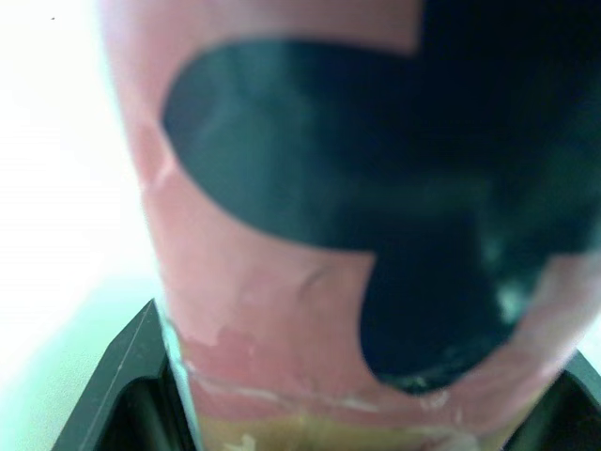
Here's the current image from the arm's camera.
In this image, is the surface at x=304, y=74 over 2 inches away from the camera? Yes.
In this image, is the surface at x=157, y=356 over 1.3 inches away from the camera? Yes.
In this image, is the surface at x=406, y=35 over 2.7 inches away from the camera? Yes.
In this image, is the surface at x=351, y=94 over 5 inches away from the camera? No.
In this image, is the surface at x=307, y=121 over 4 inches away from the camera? No.
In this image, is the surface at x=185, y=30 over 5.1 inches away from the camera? No.
